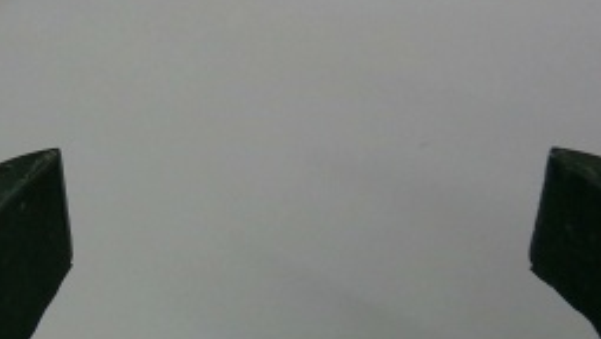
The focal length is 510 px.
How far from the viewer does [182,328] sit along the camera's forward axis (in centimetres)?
20.5

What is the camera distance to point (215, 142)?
0.27 metres

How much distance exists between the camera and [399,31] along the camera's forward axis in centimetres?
33.0

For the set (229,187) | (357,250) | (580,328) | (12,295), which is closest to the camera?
(12,295)

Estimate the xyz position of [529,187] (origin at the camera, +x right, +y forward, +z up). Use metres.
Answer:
(0.102, 0.242, -0.008)

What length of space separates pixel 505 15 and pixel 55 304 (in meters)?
0.31

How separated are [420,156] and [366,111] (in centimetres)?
4.2

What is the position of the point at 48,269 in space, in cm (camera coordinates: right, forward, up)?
(-4.1, 8.1, -1.6)

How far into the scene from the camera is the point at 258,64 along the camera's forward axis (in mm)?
317

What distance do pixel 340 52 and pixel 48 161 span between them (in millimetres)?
259

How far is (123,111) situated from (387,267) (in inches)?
6.97

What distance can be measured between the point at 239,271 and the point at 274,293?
0.73 inches

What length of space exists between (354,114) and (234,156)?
0.07 m

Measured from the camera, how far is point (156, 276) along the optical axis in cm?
22.1

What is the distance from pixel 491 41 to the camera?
31.7cm

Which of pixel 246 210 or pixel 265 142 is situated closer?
pixel 246 210

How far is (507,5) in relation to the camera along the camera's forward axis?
1.120 ft

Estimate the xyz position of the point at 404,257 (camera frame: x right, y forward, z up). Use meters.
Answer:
(0.042, 0.221, -0.036)

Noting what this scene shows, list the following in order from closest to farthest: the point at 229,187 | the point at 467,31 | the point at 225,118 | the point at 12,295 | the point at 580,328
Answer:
the point at 12,295
the point at 580,328
the point at 229,187
the point at 225,118
the point at 467,31

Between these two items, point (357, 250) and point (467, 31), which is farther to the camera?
point (467, 31)

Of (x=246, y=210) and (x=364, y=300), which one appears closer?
(x=364, y=300)

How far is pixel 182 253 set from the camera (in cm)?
22.8

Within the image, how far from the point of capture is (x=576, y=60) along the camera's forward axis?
29.9 cm
